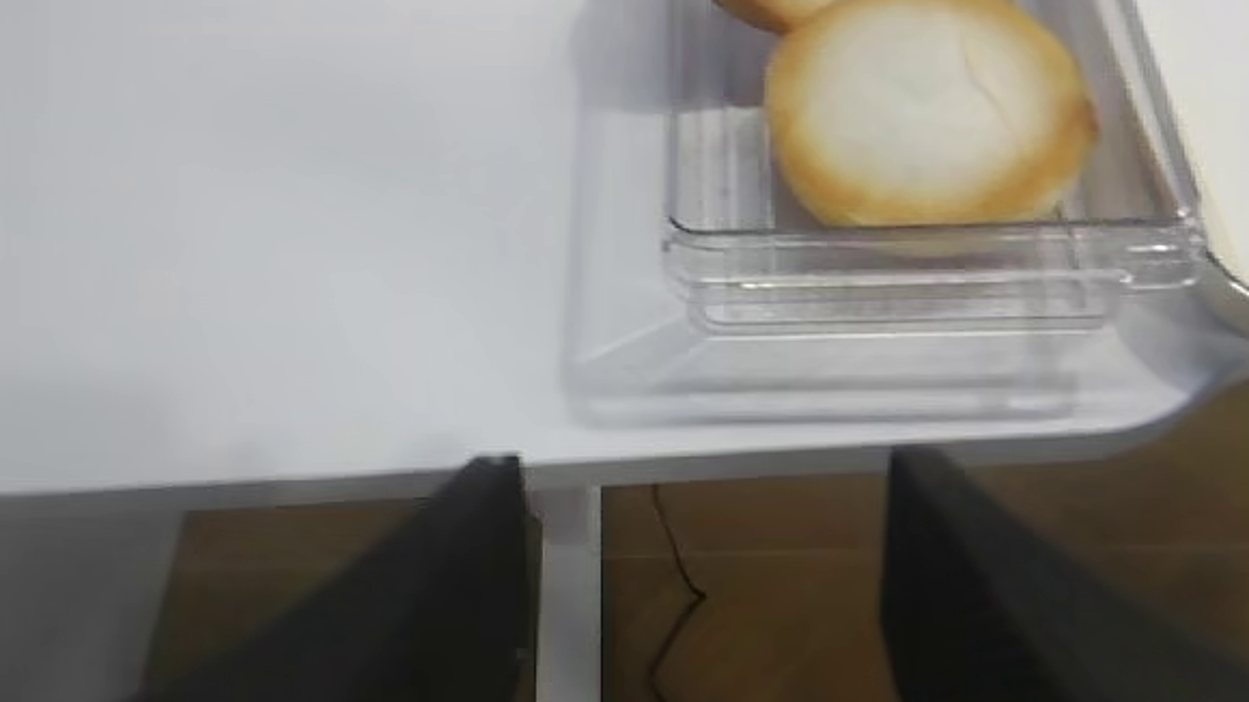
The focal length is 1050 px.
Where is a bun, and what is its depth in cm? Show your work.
Position in the image: (927, 104)
Edges: (767, 110), (1088, 97)
Size in pixels = √((1088 − 767)² + (110 − 97)²) = 321 px
Physical size ≈ 9.3 cm
Distance = focal length × physical size / size in pixels = 1050 × 9.3 / 321 = 30.4 cm
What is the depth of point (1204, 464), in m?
1.190
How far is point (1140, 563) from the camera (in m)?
1.138
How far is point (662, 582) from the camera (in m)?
1.180
